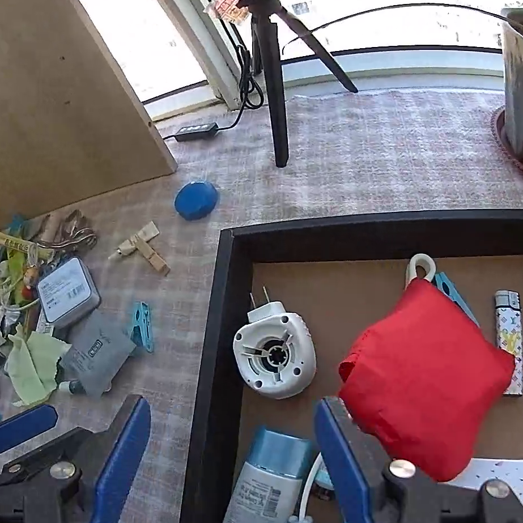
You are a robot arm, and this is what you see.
Imagine someone sliding the lighter over to the red pouch. Right or left, in the image?
left

Keeping the blue lid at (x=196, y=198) where it is, which way must the red pouch be moved to reach it, right or left?
left

Does the width of the blue lid fall short of 10 centimeters?
yes

To get to the blue lid, what vertical direction in the photo does the lighter need to move in?
up

To drag the blue lid across to the red pouch, does it go up or down in the image?
down

So to get the blue lid to the lighter, are we moving it closer to the camera or farther from the camera?
closer

